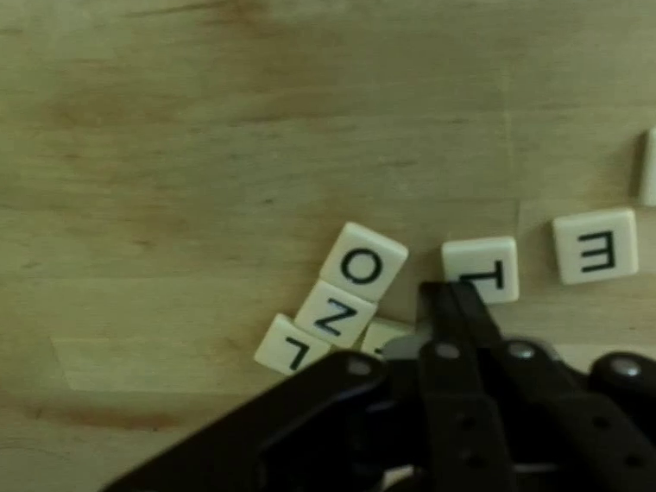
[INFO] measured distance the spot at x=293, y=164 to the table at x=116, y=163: 4.8 cm
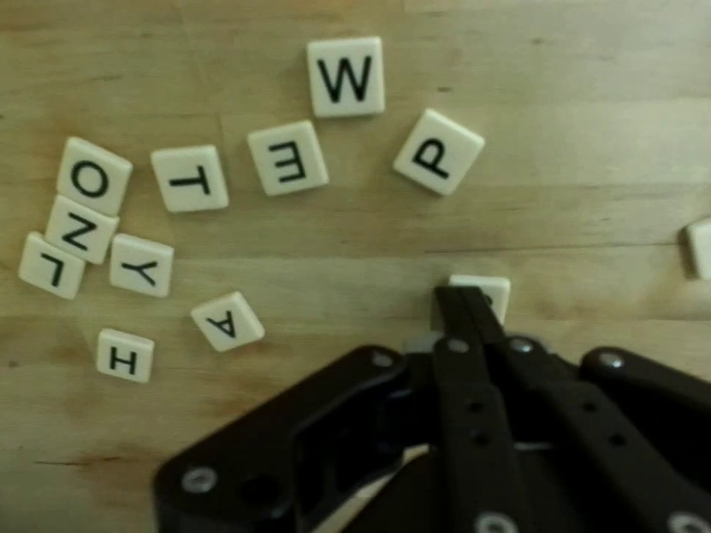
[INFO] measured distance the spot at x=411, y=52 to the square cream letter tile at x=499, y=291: 7.8 cm
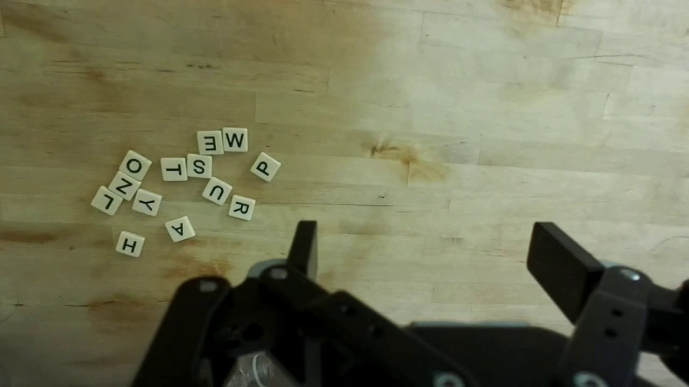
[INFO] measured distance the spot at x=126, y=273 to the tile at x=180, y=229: 6.6 cm
